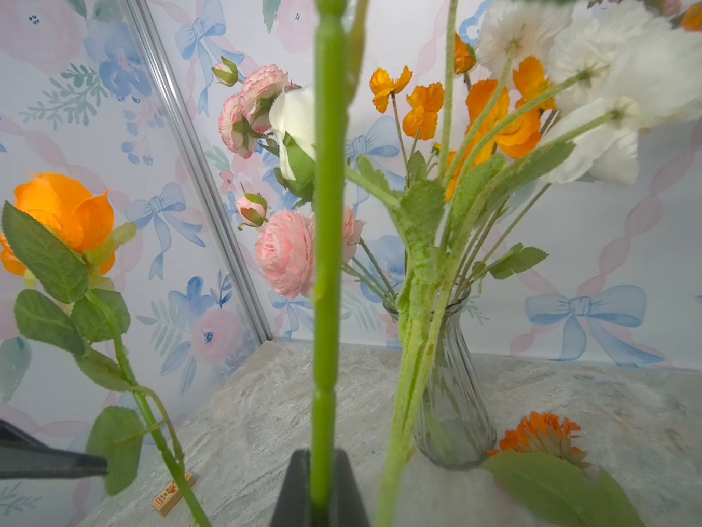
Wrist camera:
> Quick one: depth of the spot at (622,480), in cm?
I'd say 40 cm.
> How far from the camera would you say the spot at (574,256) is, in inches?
Depth: 21 in.
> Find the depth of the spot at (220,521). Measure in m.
Somewhere near 0.46 m.
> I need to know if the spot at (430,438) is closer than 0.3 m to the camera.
No.
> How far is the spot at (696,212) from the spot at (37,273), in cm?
Close to 64 cm.
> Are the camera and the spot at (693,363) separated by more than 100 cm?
No.
